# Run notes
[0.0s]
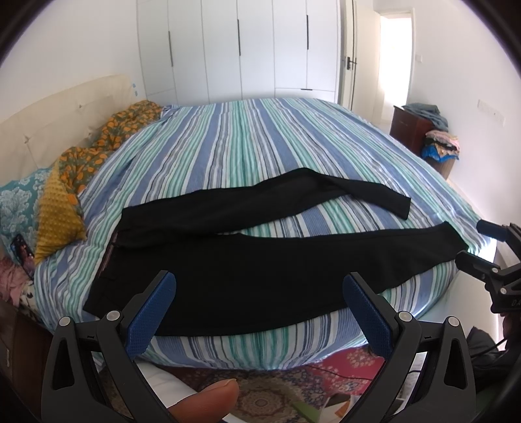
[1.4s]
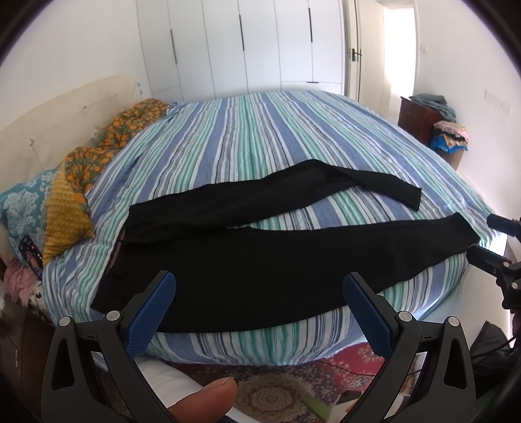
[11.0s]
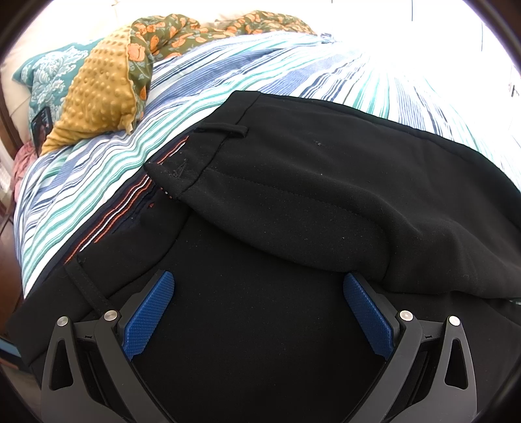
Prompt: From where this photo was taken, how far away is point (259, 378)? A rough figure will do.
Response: 3 inches.

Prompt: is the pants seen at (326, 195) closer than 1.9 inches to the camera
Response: No.

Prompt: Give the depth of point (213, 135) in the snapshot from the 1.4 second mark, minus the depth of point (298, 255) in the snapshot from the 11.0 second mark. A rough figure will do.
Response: 30 inches.

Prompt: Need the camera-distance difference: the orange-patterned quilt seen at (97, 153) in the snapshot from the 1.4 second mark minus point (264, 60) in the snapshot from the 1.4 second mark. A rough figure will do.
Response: -45 inches.

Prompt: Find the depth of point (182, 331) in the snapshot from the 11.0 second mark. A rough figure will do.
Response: 3 inches.

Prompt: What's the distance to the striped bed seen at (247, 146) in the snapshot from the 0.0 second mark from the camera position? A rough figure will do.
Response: 31 inches.

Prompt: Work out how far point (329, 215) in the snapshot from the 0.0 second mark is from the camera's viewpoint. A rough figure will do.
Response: 19 inches.

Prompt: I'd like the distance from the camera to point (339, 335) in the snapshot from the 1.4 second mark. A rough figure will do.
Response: 11 inches.

